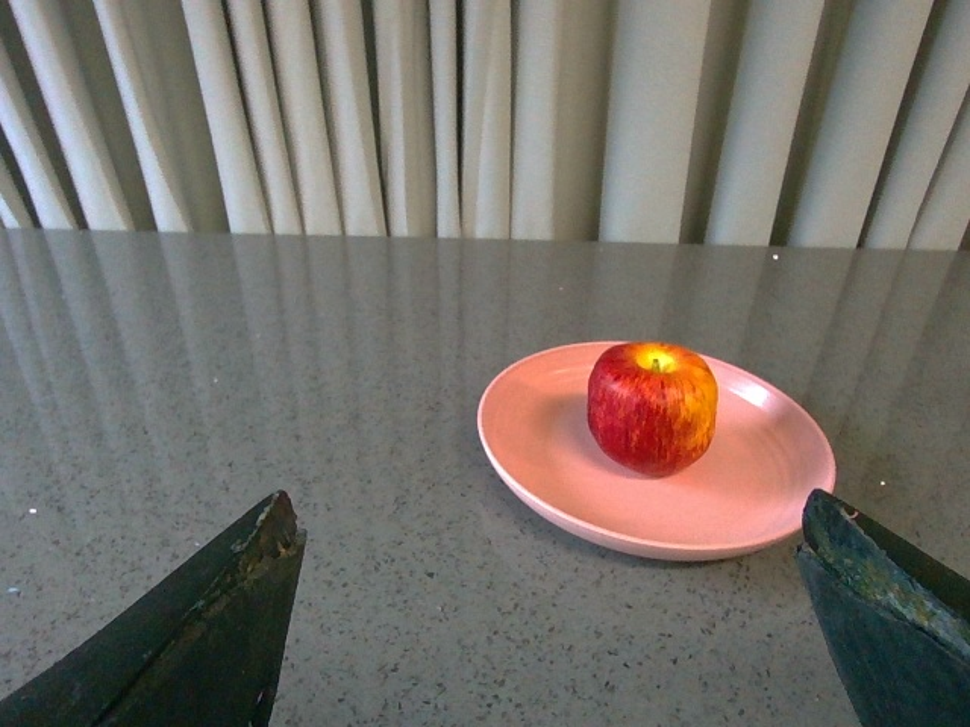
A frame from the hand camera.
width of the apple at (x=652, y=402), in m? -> Roughly 0.067 m.
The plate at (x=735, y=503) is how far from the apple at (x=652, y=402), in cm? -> Around 7.4 cm, point to point.
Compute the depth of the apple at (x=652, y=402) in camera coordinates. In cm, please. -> It's 30.4 cm away.
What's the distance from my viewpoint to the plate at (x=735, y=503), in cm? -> About 31.8 cm.
